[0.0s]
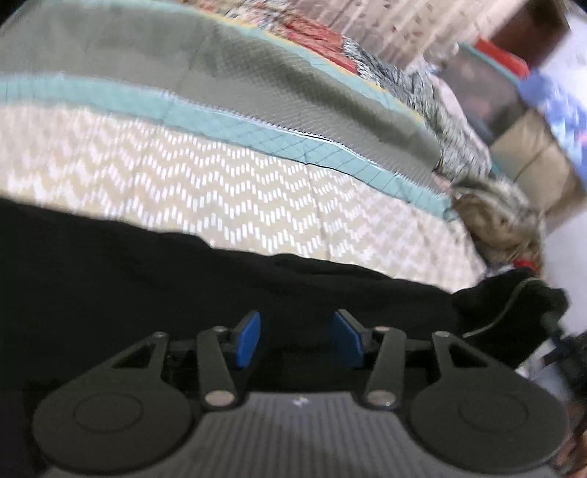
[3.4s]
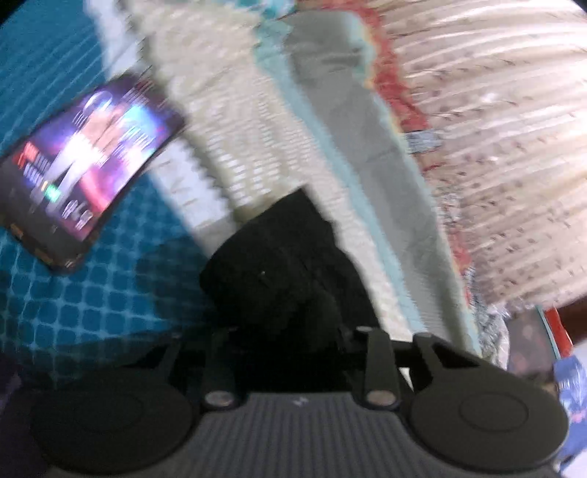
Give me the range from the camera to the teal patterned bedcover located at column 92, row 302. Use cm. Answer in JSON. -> {"answer_cm": 9.7}
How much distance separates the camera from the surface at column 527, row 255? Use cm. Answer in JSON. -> {"answer_cm": 119.3}
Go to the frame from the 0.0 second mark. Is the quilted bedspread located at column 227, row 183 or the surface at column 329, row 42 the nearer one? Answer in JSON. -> {"answer": "quilted bedspread located at column 227, row 183"}
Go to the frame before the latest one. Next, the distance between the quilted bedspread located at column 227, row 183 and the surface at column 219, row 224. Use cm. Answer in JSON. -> {"answer_cm": 6.4}
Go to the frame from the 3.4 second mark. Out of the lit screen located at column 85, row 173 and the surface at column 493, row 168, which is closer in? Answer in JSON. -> {"answer": "lit screen located at column 85, row 173"}
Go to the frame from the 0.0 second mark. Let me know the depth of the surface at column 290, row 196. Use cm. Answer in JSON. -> {"answer_cm": 33.9}
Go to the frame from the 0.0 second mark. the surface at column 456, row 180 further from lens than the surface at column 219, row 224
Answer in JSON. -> {"answer": true}
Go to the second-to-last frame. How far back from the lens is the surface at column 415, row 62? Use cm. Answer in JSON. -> {"answer_cm": 102.0}
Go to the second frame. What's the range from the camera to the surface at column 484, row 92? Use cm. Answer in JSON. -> {"answer_cm": 90.8}
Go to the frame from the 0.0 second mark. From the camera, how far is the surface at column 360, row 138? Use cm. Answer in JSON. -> {"answer_cm": 54.6}
